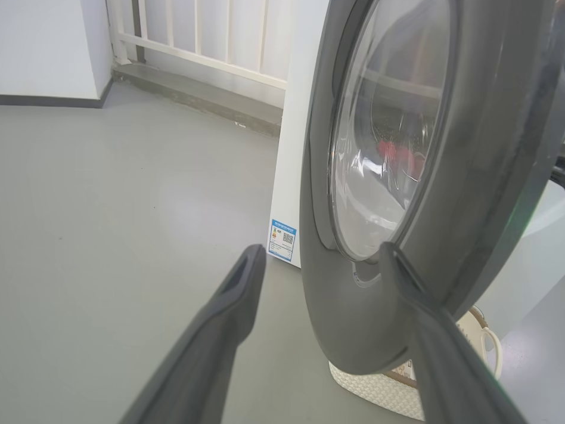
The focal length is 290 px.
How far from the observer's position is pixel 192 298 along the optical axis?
70.0 cm

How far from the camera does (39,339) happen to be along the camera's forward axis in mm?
584

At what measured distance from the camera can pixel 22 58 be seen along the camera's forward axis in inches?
58.09

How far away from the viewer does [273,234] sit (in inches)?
29.95

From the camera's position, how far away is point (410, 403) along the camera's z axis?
451mm

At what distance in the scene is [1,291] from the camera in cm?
66.3

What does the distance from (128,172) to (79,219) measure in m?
0.291

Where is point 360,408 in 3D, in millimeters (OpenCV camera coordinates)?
(148, 376, 515)

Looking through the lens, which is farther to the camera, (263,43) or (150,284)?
(263,43)

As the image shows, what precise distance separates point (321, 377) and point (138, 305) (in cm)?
42.8

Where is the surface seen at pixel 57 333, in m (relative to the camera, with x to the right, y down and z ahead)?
(-0.439, 0.238, 0.600)

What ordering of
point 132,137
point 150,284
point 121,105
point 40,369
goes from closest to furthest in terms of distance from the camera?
1. point 40,369
2. point 150,284
3. point 132,137
4. point 121,105

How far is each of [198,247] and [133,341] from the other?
0.299 meters

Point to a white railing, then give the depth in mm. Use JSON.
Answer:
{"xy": [198, 52], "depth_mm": 1653}

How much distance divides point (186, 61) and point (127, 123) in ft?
1.837

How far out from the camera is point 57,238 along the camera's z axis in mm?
818

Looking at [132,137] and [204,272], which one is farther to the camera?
[132,137]

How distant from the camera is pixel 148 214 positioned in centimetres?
94.1

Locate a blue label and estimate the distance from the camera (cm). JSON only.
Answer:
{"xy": [283, 240], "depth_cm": 75.5}
